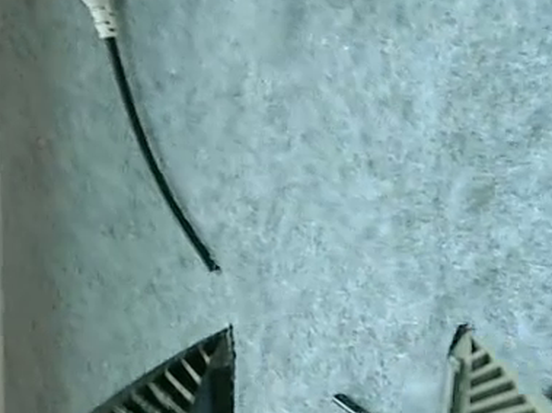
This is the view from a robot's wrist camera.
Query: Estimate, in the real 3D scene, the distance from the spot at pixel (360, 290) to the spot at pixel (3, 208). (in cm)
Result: 32.9
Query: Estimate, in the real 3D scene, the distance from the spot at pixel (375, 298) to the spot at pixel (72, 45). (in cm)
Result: 22.2
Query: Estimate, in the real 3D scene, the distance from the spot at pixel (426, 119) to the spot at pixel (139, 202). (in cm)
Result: 17.7
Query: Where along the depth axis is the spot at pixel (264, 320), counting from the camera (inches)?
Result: 11.0
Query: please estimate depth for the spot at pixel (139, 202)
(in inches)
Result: 13.3
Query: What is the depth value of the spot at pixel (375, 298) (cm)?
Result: 23.3
